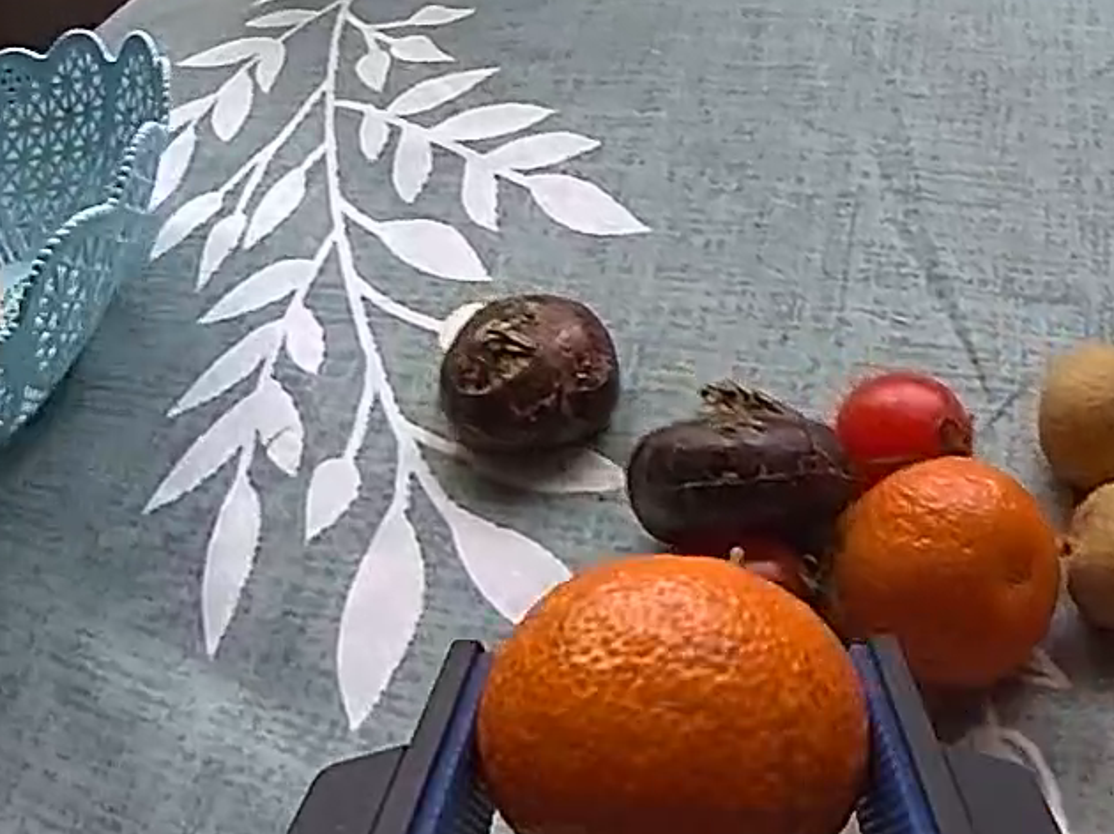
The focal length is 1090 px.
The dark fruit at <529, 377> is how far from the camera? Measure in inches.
9.0
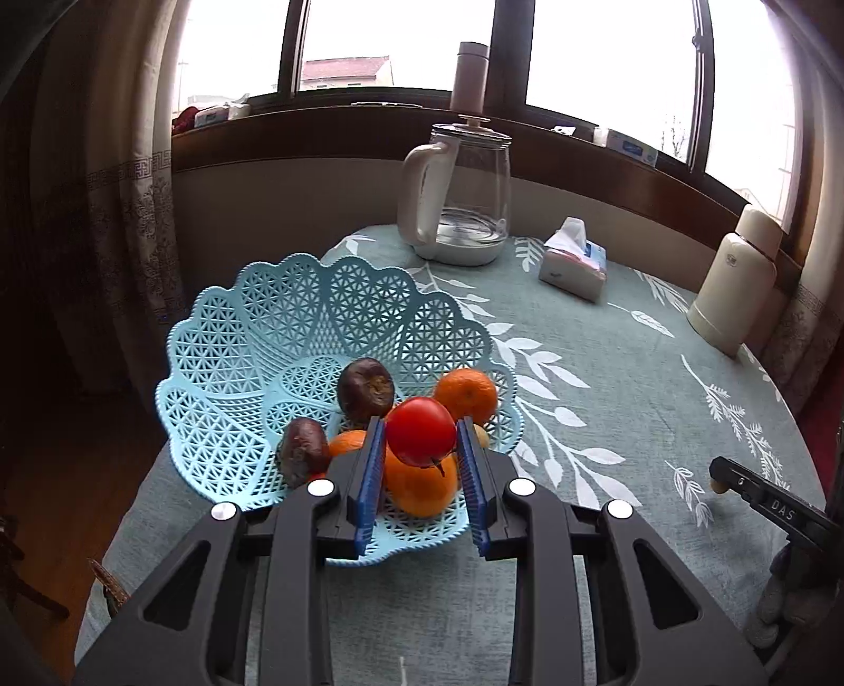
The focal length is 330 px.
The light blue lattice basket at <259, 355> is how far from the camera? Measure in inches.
8.4
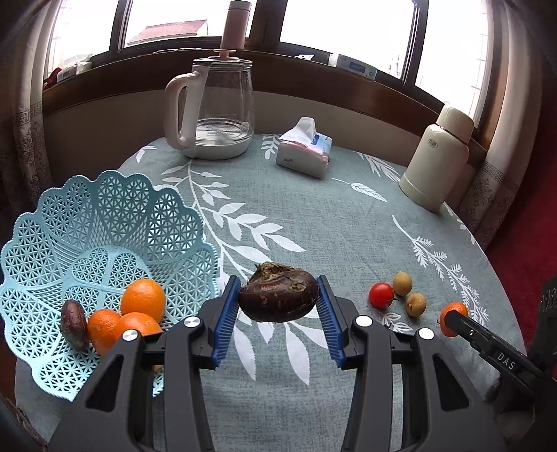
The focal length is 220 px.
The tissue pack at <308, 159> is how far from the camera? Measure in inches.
14.5
